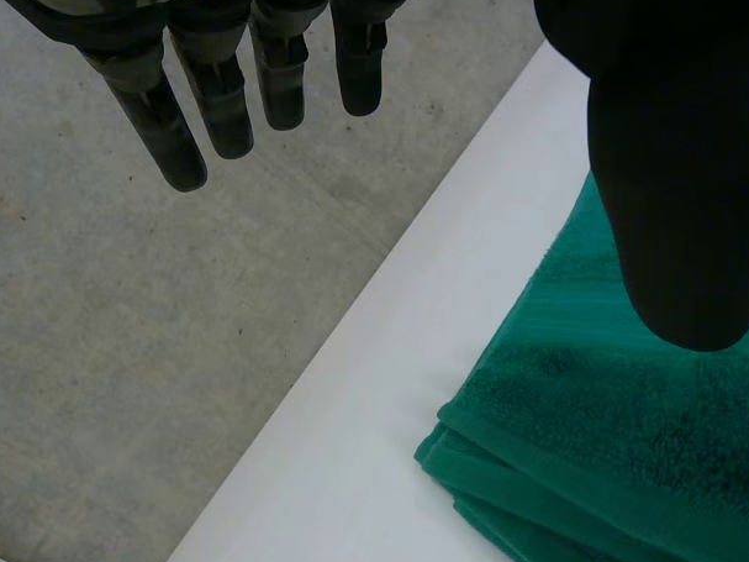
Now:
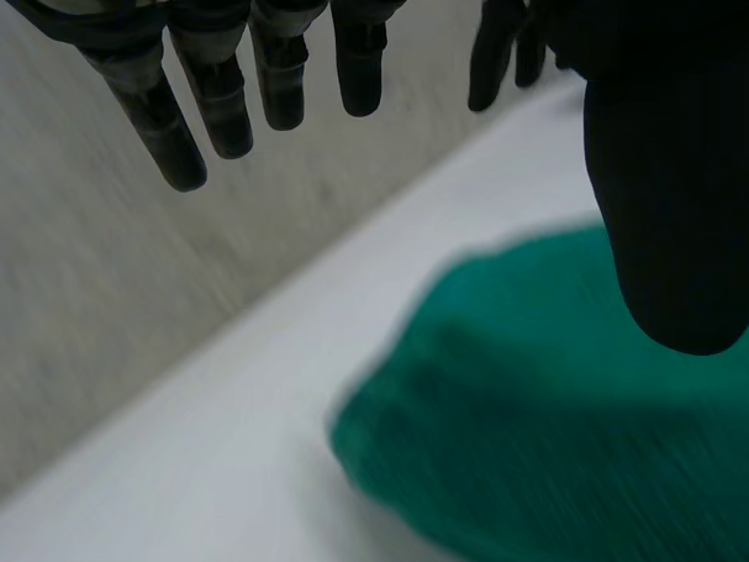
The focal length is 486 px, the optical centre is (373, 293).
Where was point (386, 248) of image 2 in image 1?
[527, 133]
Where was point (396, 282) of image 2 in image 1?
[562, 147]
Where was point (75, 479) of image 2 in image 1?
[306, 413]
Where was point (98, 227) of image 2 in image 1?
[251, 199]
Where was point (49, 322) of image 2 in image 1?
[236, 293]
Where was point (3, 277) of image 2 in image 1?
[190, 262]
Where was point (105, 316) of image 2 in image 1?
[278, 278]
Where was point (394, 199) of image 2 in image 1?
[504, 99]
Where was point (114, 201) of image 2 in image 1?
[257, 172]
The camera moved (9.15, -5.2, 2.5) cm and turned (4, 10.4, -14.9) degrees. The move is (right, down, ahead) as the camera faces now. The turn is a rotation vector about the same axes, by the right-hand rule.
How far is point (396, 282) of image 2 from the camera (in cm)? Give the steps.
Same point in image 1: (562, 147)
Lens distortion: small
Corrected for the turn = (562, 147) rotated by (-4, -10.4, 14.9) degrees = (489, 229)
Parallax in x = 489 − 396 = 93 px
Pixels from centre = 489 − 373 = 116 px
Depth = (focal length × move right − pixels from centre × move ahead) ÷ parallax = (486 × 9.15 − 116 × 2.5) ÷ 93 = (4446.9 − 290) ÷ 93 = 4156.9 ÷ 93 = 44.7 cm
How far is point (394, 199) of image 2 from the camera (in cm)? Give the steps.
Same point in image 1: (504, 99)
Lens distortion: small
Corrected for the turn = (504, 99) rotated by (-4, -10.4, 14.9) degrees = (450, 170)
Parallax in x = 450 − 394 = 56 px
Pixels from centre = 450 − 373 = 77 px
Depth = (focal length × move right − pixels from centre × move ahead) ÷ parallax = (486 × 9.15 − 77 × 2.5) ÷ 56 = (4446.9 − 192.5) ÷ 56 = 4254.4 ÷ 56 = 76.0 cm
